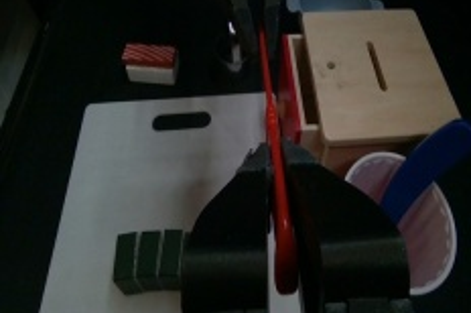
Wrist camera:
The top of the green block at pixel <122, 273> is 3.6 cm above the table.
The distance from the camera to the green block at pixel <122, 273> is 31.3 cm.
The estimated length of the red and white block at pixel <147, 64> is 7.8 cm.
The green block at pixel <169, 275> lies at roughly 31.5 cm from the camera.
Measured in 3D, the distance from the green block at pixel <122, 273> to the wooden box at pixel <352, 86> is 27.8 cm.
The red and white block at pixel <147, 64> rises 3.4 cm from the table.
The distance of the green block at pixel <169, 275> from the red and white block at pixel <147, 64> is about 23.6 cm.
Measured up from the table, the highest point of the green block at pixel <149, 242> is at 3.6 cm.
